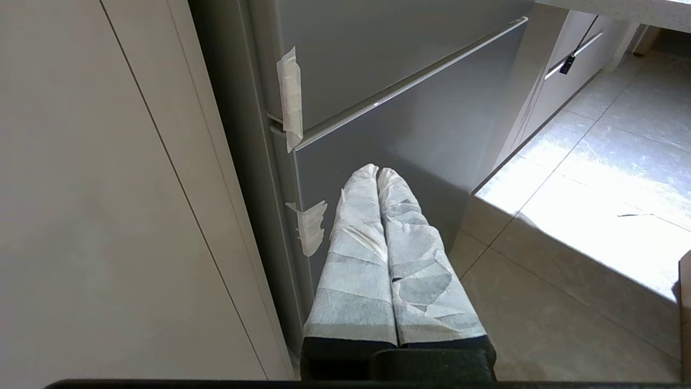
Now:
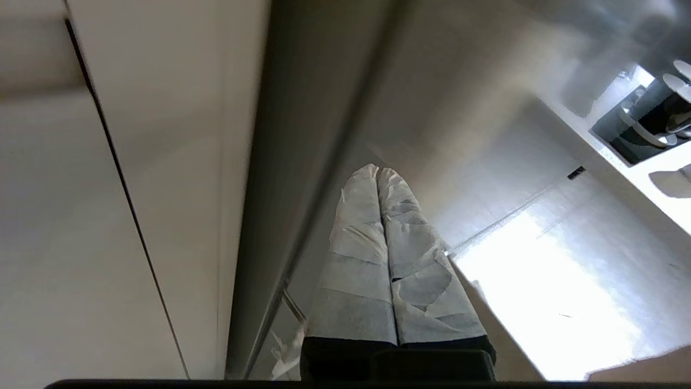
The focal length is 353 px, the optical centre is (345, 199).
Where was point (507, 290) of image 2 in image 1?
[554, 216]
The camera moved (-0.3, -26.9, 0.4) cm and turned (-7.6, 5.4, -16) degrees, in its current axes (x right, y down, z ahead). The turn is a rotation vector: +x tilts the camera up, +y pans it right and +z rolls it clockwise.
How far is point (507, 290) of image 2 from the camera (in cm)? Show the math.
In image 1: (554, 216)
Lens distortion: small
Corrected for the turn = (554, 216) rotated by (7.6, -5.4, 16) degrees = (505, 219)
Parallax in y = 219 − 290 = -71 px
Pixels from centre = 219 − 199 = 20 px
Depth = (focal length × move down − pixels from centre × move ahead) ÷ parallax = (353 × (-26.9) − 20 × 0.4) ÷ (-71) = (-9495.7 − 8) ÷ (-71) = -9503.7 ÷ (-71) = 133.9 cm
